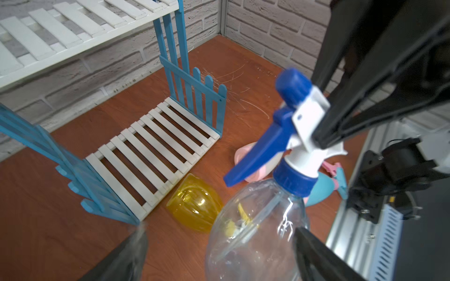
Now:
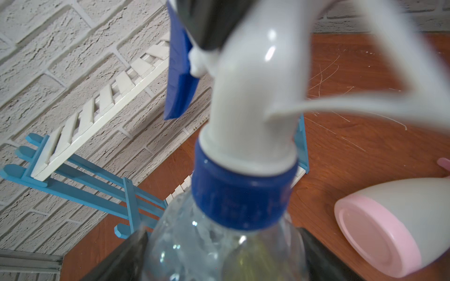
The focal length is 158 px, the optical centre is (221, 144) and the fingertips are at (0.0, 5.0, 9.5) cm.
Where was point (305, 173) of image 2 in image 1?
[219, 138]
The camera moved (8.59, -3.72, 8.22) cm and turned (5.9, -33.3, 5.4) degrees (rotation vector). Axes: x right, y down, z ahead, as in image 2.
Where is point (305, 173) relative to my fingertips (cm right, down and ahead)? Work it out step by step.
Same point in image 1: (219, 138)
Lens distortion: small, but non-square pixels can throw off triangulation
Estimated depth ≈ 30.6 cm
Right of the camera ≈ 16.3 cm
Down from the camera ≈ 5.2 cm
Offset = (right, down, depth) - fingertips = (16.3, 5.2, 30.6) - (0.0, 5.0, 9.5) = (16.3, 0.2, 21.1) cm
Would closing now pinch that exact spot? no
